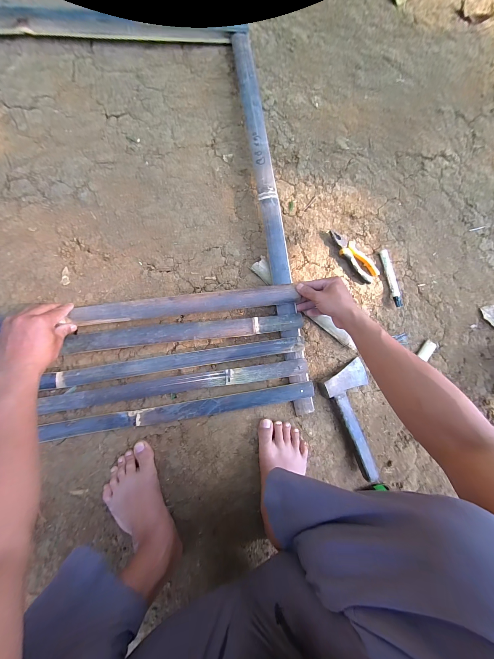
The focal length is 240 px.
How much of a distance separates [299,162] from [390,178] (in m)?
0.255

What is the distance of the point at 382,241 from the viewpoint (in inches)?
24.24

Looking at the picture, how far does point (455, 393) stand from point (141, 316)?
0.525 m

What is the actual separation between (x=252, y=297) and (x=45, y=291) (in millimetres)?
425

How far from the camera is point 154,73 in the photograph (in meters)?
0.566

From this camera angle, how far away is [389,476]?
1.935ft

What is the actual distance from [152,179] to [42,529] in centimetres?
75.2

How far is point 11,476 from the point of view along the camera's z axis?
0.286 meters

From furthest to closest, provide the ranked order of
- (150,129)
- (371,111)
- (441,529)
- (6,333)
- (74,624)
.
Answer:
(371,111), (150,129), (6,333), (74,624), (441,529)

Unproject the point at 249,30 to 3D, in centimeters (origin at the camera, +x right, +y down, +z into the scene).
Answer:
(0.7, -72.8, 58.6)

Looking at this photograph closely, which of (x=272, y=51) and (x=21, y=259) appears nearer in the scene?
(x=21, y=259)

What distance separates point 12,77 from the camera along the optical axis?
51.8 cm

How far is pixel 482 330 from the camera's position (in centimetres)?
63.6

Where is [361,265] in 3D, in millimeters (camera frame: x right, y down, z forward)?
(284, -158, 597)

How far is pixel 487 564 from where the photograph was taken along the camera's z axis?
151 mm

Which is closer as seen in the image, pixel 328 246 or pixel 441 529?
pixel 441 529

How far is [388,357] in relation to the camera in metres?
0.377

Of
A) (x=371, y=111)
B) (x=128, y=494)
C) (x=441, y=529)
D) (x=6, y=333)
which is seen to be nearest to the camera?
(x=441, y=529)

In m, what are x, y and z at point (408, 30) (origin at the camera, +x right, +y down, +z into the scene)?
(0.460, -0.852, 0.688)

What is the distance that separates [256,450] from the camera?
1.679 feet

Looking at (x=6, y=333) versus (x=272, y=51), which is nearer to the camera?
(x=6, y=333)

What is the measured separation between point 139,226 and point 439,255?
0.763 metres

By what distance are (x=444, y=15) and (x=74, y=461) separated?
1525 millimetres
